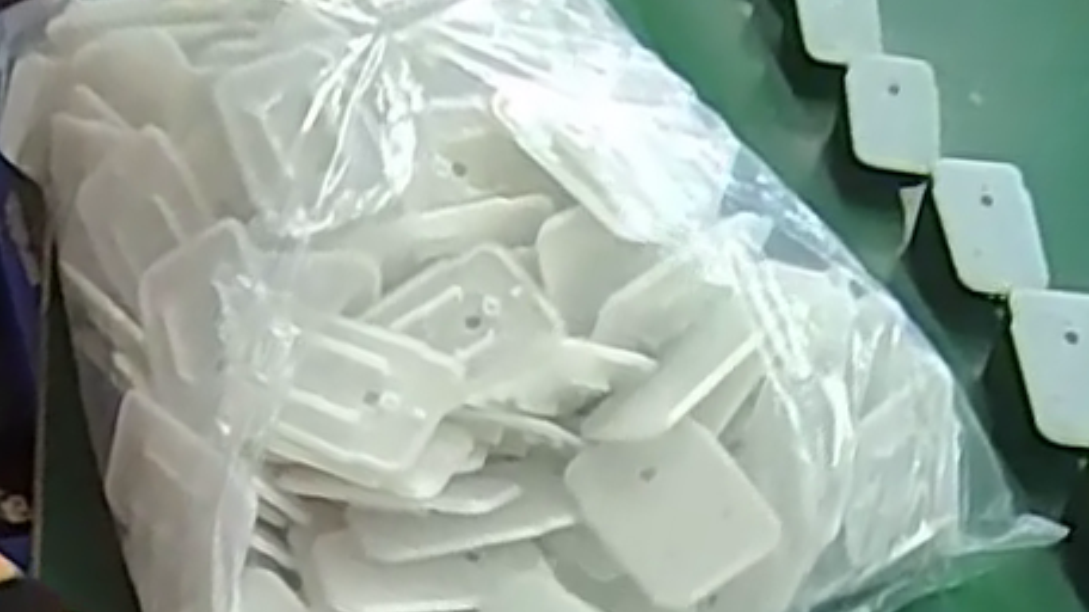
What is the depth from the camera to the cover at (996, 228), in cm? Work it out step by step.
Edge pixels: (964, 159), (1001, 297)
Real size across the line of sight ≈ 6.3 cm
Size in pixels = √((1001 - 964)² + (297 - 159)²) = 143 px
Focal length ≈ 1390 px
Depth = focal length · real size / size in pixels = 1390 · 6.3 / 143 = 61.2 cm
